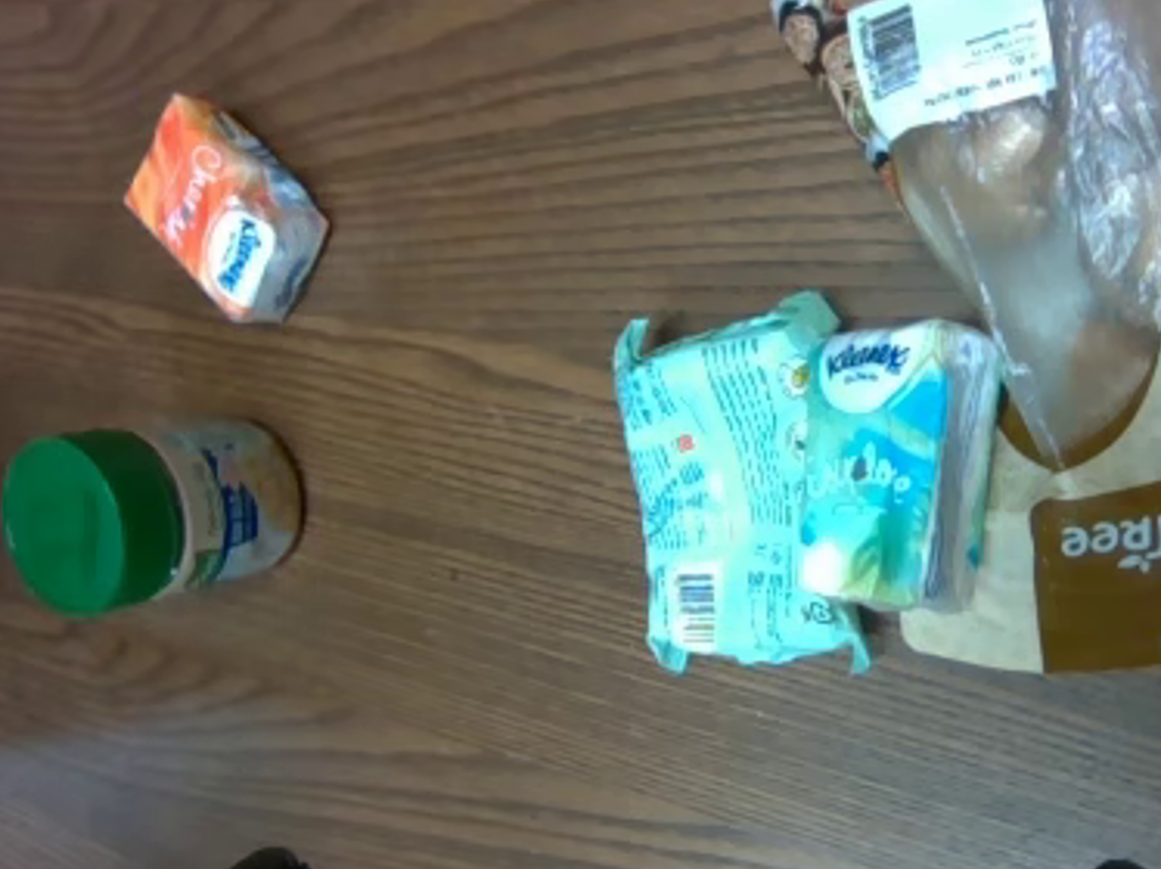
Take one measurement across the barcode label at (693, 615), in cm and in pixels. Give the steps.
True size ~ 2.9 cm
Endpoints: (693, 566), (693, 650)
Apparent size = 650 - 566 = 84 px
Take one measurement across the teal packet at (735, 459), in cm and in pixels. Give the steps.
True size ~ 10.8 cm
Endpoints: (724, 331), (754, 662)
Apparent size = sqrt((754 - 724)**2 + (662 - 331)**2) = 332 px
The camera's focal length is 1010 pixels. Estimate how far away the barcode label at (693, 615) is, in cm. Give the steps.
Depth = focal length * true size / apparent size = 1010 * 2.9 / 84 = 34.9 cm
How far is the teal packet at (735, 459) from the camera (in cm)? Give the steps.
Depth = focal length * true size / apparent size = 1010 * 10.8 / 332 = 32.9 cm
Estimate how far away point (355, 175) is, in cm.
38.4
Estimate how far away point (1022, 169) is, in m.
0.26
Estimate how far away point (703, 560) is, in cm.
33.1
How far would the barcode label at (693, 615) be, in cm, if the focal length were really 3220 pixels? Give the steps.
Depth = focal length * true size / apparent size = 3220 * 2.9 / 84 = 111.2 cm
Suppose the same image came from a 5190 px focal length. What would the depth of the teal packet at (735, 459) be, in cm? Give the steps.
Depth = focal length * true size / apparent size = 5190 * 10.8 / 332 = 168.8 cm
